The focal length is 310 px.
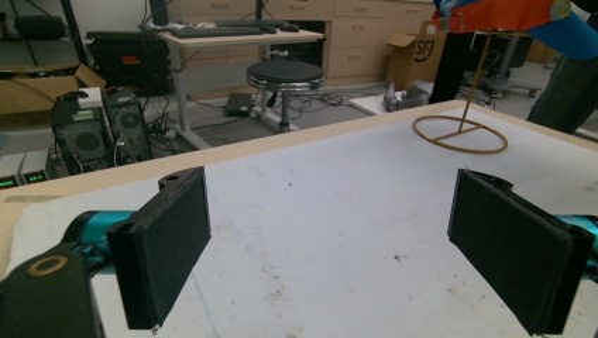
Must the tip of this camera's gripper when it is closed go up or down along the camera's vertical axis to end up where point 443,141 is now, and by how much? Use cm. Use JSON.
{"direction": "up", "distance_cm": 5.5}

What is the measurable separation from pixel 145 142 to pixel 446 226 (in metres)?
1.574

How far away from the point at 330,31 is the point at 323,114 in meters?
0.875

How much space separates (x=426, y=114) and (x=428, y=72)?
103.67 inches

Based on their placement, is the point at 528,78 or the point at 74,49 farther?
the point at 528,78

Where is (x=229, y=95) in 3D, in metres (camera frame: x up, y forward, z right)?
(0.633, 2.608, -0.597)

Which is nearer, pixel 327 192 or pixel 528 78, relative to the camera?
pixel 327 192

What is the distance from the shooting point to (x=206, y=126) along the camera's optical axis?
2.116 m

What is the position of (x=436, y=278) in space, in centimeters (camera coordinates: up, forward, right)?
(-9.6, 26.8, 12.1)

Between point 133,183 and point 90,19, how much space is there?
272.6cm

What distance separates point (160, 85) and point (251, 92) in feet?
2.485

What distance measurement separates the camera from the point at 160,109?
2301 mm

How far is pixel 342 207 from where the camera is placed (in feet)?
1.150

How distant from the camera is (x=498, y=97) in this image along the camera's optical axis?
310.2 cm

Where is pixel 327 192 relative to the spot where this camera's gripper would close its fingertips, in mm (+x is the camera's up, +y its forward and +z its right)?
(-21, 262, 25)

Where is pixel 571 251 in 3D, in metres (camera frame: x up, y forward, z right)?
(-0.017, 0.061, 0.055)

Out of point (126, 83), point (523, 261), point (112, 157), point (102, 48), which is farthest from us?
point (126, 83)

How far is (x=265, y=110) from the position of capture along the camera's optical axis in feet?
7.101

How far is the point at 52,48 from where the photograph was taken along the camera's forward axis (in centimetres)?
230.1

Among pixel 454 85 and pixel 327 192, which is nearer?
pixel 327 192

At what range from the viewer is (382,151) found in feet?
1.568

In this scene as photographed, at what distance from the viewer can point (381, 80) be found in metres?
3.223

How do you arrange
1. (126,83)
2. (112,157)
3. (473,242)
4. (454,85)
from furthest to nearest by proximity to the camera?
(126,83) → (454,85) → (112,157) → (473,242)

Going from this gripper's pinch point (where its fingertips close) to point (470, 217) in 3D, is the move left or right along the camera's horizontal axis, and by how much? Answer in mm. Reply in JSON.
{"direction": "right", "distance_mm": 44}

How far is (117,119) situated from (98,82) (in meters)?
1.006

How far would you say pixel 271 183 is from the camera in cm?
38.5

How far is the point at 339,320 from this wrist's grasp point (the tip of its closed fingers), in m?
0.159
